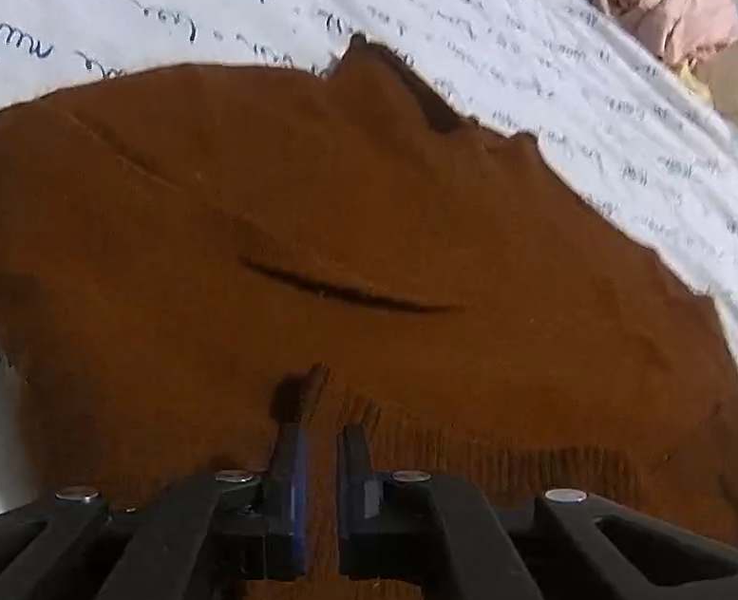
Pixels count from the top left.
The estimated distance from the surface at (x=54, y=445) to the surface at (x=219, y=61) is 22.3 cm.
In camera coordinates, the surface at (x=41, y=463) has a depth of 14.2 cm.
The front-to-back separation from the surface at (x=219, y=61) back to the surface at (x=559, y=123) is 24.5 cm.
In this photo, of the surface at (x=54, y=445) and the surface at (x=429, y=116), the one closer to the camera is the surface at (x=54, y=445).
